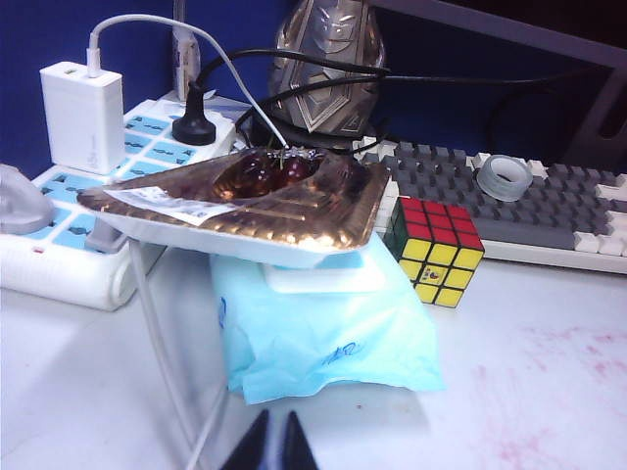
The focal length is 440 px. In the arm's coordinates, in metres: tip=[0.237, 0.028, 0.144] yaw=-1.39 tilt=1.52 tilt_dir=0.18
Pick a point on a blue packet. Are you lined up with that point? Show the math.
Blue packet: pixel (324, 333)
Where the gripper would land, going straight down: below the image
Offset right in the image: about 0.023 m
Offset up in the image: about 0.109 m
Image right, in the arm's axes = (cos(yaw), sin(yaw)) = (cos(-1.39), sin(-1.39)) = (0.180, -0.984)
Image up, in the arm's axes = (-sin(yaw), cos(yaw)) = (0.984, 0.180)
Move = offset right * image right + offset up * image up = 0.023 * (0.180, -0.984) + 0.109 * (0.984, 0.180) = (0.111, -0.003) m
Target = tip + move = (0.237, 0.028) + (0.111, -0.003) = (0.348, 0.025) m
Distance to move = sqrt(0.111^2 + (-0.003)^2) = 0.111 m
Lined up (within 0.02 m)? 0.111 >= 0.02, so no
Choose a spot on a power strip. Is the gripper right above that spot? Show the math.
Power strip: pixel (60, 235)
Where the gripper would land, going straight down: below the image
Offset right in the image: about -0.140 m
Offset up in the image: about 0.169 m
Image right, in the arm's axes = (cos(yaw), sin(yaw)) = (cos(-1.39), sin(-1.39)) = (0.180, -0.984)
Image up, in the arm's axes = (-sin(yaw), cos(yaw)) = (0.984, 0.180)
Move = offset right * image right + offset up * image up = -0.140 * (0.180, -0.984) + 0.169 * (0.984, 0.180) = (0.141, 0.168) m
Target = tip + move = (0.237, 0.028) + (0.141, 0.168) = (0.378, 0.196) m
Distance to move = sqrt(0.141^2 + 0.168^2) = 0.219 m
Lined up (within 0.02 m)? 0.219 >= 0.02, so no
